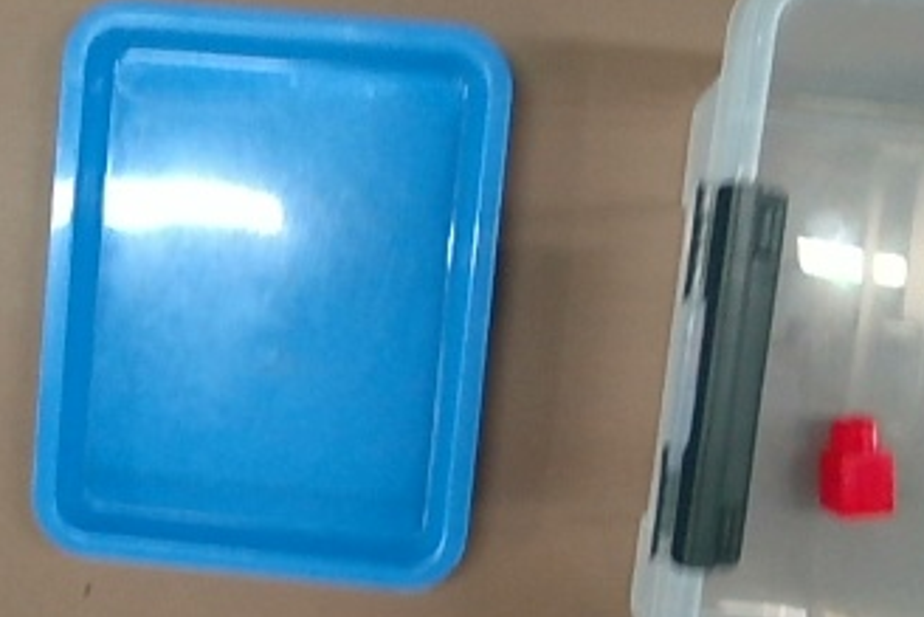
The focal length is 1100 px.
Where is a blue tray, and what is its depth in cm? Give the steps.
Pixel: (280, 192)
Edge pixels: (241, 569), (293, 16)
Apparent span = sqrt((293 - 241)^2 + (569 - 16)^2) = 555 px
Physical span: about 32.8 cm
Distance from the camera = focal length * physical span / apparent span = 1100 * 32.8 / 555 = 65.0 cm
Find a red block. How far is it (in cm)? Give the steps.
Pixel: (854, 460)
Edge pixels: (857, 415), (857, 516)
Apparent span = 516 - 415 = 101 px
Physical span: about 5.9 cm
Distance from the camera = focal length * physical span / apparent span = 1100 * 5.9 / 101 = 64.3 cm
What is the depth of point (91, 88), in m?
0.65
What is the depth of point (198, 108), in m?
0.66
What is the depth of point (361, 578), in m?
0.66
